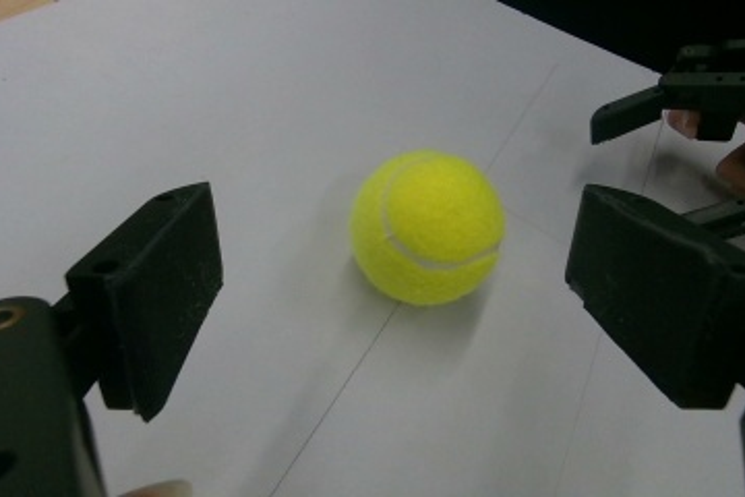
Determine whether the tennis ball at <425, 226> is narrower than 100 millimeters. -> Yes.
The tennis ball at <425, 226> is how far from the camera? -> 16.8 centimeters.
